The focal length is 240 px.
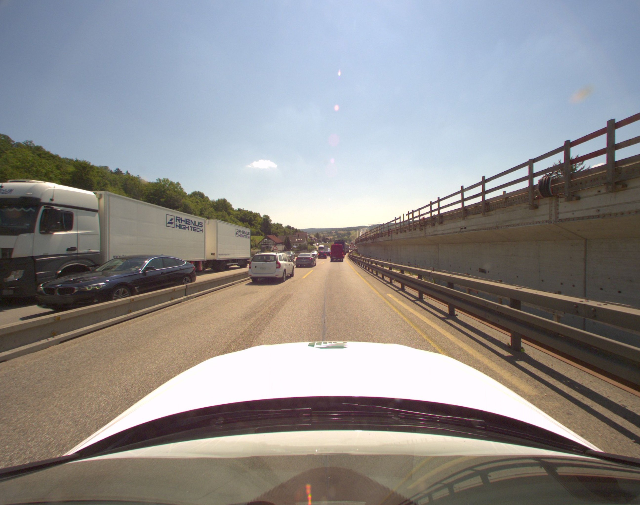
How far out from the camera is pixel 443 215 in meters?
14.7

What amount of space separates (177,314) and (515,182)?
38.7 ft

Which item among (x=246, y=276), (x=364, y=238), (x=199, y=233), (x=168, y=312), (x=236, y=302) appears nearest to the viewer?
(x=168, y=312)

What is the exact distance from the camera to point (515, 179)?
8.85 meters

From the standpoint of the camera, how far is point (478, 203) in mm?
11082

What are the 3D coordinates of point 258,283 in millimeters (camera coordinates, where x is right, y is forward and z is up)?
(-3244, 11813, -1572)

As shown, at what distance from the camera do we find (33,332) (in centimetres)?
382

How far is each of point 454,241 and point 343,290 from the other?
9.69 meters

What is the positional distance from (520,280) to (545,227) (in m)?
3.05

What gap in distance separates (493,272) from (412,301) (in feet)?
24.7

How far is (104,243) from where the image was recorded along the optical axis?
31.0 feet

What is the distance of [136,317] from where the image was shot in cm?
575

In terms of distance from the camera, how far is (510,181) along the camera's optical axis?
9092 millimetres

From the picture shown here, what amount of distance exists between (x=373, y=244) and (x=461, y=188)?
100ft

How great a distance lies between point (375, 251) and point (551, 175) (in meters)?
39.0

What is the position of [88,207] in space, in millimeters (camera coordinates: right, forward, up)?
(-8748, 8866, 1596)

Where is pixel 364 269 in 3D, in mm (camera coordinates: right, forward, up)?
(3441, 20796, -1555)

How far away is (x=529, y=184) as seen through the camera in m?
8.08

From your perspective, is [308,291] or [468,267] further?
[468,267]

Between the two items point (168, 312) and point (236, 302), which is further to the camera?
point (236, 302)

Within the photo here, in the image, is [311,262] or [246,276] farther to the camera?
[311,262]

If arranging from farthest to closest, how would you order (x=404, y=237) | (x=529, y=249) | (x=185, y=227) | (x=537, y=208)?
(x=404, y=237), (x=185, y=227), (x=529, y=249), (x=537, y=208)

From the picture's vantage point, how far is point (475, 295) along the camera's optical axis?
163 inches
